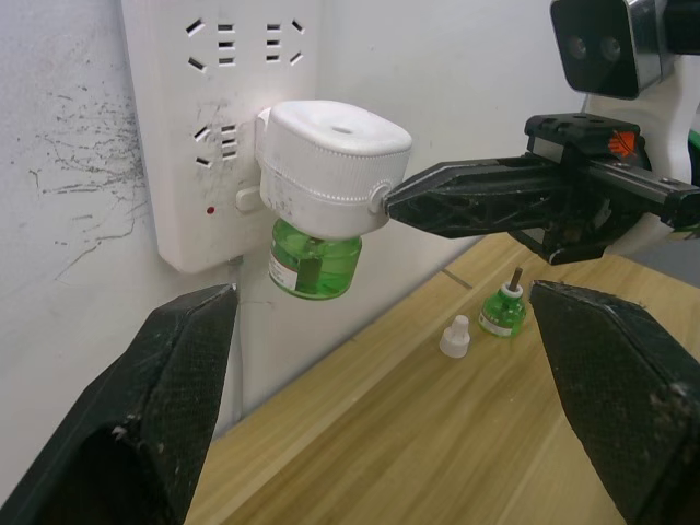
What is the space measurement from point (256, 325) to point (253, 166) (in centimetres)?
16.0

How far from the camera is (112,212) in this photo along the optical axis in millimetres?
193

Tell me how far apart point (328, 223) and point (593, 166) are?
0.103 meters

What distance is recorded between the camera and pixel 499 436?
0.356m

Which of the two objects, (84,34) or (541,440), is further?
(541,440)

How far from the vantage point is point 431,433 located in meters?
0.350

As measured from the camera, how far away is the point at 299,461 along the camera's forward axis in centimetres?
31.6

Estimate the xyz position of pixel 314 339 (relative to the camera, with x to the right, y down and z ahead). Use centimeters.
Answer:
(-3.4, 7.2, 39.1)

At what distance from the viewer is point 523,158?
0.580 feet

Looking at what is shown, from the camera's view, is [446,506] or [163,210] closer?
[163,210]

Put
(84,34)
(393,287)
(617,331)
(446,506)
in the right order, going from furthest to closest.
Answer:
(393,287)
(446,506)
(84,34)
(617,331)

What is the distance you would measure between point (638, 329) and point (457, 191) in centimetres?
9.0

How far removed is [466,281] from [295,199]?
38.7cm

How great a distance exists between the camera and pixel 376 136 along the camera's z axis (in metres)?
0.154

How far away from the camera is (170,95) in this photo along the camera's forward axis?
15.9cm

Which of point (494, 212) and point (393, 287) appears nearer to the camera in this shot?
point (494, 212)

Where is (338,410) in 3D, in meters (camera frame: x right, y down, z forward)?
(-0.011, 0.123, 0.353)

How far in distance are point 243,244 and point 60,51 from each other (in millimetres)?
104

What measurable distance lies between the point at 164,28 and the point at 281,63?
0.165 feet

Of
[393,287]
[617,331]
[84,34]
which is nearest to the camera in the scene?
[617,331]

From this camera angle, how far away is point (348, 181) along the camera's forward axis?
0.487 feet

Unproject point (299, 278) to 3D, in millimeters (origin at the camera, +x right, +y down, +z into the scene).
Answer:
(-22, 8, 180)

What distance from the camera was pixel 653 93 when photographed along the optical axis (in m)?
0.165
